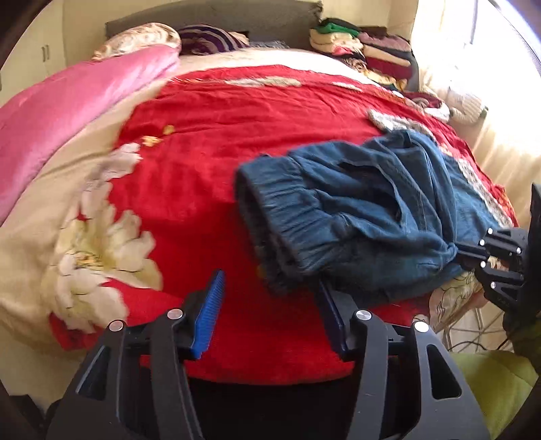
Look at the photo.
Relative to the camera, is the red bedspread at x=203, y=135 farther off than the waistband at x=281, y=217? Yes
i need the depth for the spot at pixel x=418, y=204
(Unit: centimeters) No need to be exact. 18
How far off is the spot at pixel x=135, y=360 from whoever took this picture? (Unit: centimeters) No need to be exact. 5
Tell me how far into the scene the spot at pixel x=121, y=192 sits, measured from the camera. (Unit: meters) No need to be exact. 0.17
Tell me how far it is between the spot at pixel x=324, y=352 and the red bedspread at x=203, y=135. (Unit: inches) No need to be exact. 11
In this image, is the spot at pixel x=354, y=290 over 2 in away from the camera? Yes
